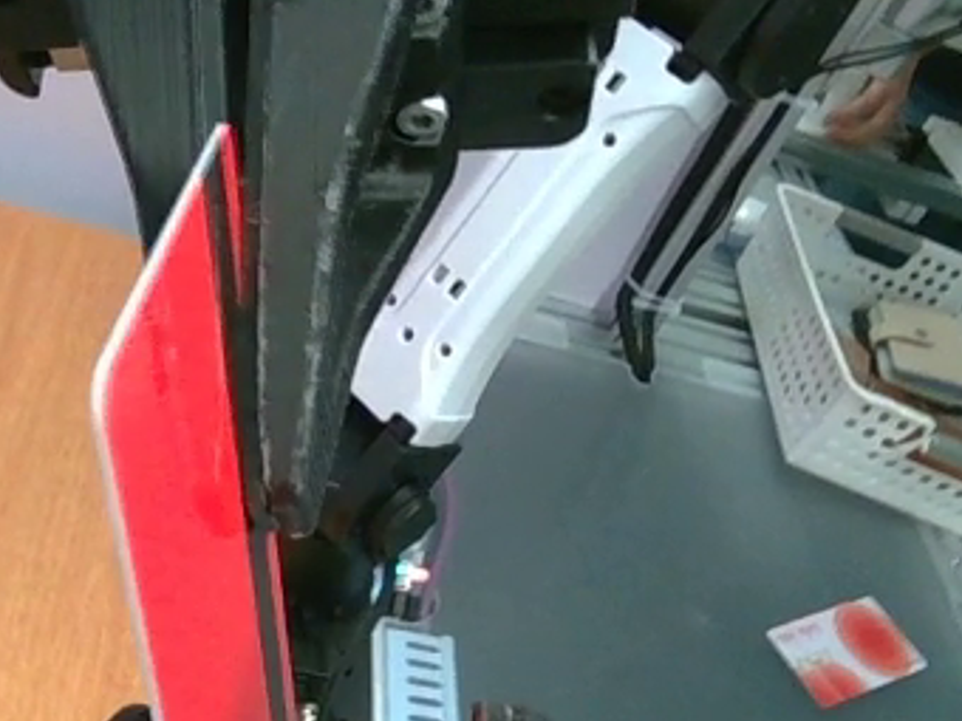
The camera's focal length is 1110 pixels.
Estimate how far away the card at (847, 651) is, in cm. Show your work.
Physical span: about 5.5 cm
Opposite edges: (829, 610), (865, 693)
Apparent span = sqrt((865 - 829)^2 + (693 - 610)^2) = 90 px
Distance = focal length * physical span / apparent span = 1110 * 5.5 / 90 = 67.8 cm
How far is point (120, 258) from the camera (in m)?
0.755
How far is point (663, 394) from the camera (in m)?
0.823
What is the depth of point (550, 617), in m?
0.637
